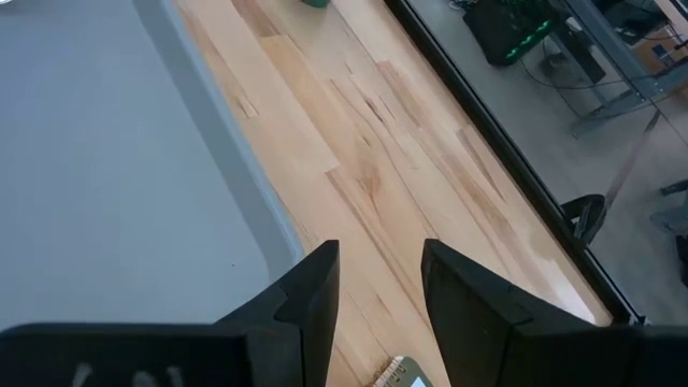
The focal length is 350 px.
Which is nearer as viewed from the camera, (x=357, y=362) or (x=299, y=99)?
(x=357, y=362)

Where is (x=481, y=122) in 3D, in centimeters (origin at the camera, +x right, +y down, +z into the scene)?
(18.0, -9.9, 47.1)

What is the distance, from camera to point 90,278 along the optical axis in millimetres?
199

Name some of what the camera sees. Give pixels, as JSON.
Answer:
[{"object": "cup", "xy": [313, 1]}]

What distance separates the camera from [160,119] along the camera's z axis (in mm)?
262

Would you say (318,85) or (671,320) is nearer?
(318,85)

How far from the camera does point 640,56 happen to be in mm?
2795

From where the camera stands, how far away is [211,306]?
0.731 feet

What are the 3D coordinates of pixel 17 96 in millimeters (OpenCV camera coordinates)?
(-213, -64, 223)

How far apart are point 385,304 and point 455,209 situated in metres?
0.15

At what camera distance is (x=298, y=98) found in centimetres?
34.3

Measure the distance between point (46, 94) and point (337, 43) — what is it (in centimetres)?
28.4

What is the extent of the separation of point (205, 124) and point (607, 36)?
364.0 cm

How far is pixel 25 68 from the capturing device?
0.23 m

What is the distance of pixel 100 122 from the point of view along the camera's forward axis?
0.24 m

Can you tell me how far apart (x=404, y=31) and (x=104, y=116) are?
1.316 feet

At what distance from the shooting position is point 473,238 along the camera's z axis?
0.38 metres

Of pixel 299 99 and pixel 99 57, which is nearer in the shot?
pixel 99 57
